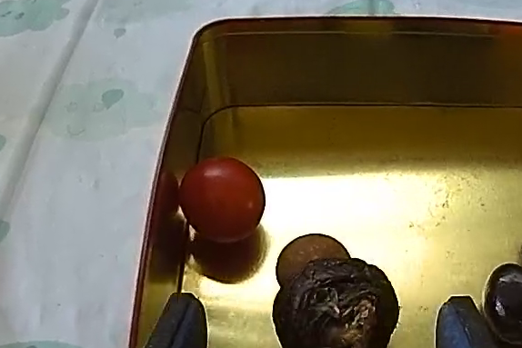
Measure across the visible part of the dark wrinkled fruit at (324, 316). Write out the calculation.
Real size ≈ 3.7 cm
Edge pixels: (275, 328), (397, 300)
Size in pixels = sqrt((397 - 275)^2 + (328 - 300)^2) = 125 px
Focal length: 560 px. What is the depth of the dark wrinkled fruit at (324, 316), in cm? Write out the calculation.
Depth = focal length * real size / size in pixels = 560 * 3.7 / 125 = 16.6 cm
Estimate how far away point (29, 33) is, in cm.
29.6
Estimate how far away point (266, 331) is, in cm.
18.3
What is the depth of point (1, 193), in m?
0.217
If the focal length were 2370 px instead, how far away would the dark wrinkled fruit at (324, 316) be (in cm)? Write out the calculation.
Depth = focal length * real size / size in pixels = 2370 * 3.7 / 125 = 70.2 cm
